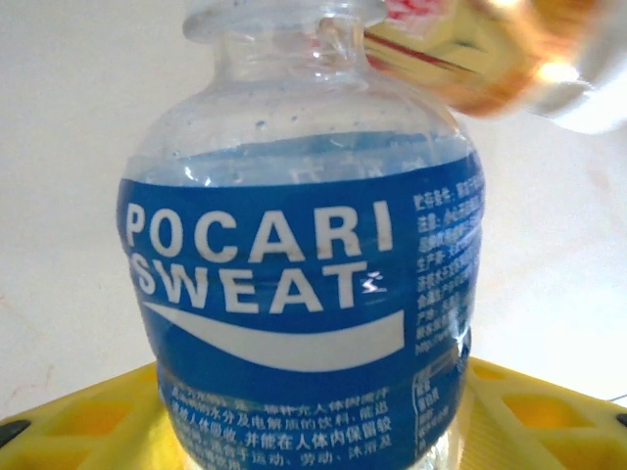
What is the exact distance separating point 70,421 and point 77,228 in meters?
0.103

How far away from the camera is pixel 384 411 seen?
0.053 meters

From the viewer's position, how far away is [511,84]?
0.336 feet

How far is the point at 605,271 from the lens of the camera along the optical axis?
19.1 cm

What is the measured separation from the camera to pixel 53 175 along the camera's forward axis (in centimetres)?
14.2

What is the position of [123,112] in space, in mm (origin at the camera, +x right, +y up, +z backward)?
(-70, 45, -140)

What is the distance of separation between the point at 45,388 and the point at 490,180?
0.704 feet

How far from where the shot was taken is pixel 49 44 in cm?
13.1

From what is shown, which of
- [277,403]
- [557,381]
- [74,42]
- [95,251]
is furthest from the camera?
[557,381]

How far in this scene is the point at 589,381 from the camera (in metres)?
0.211

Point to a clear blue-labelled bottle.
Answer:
(304, 284)

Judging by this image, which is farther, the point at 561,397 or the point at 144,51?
the point at 144,51

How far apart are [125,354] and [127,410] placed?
0.111m

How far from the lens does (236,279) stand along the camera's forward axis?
0.048 metres

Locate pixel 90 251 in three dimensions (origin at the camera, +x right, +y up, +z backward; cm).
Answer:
(-8.9, -0.7, -15.2)

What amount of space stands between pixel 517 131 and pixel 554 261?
68 millimetres

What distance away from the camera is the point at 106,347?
165 millimetres

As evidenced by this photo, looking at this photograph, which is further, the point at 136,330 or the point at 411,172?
the point at 136,330
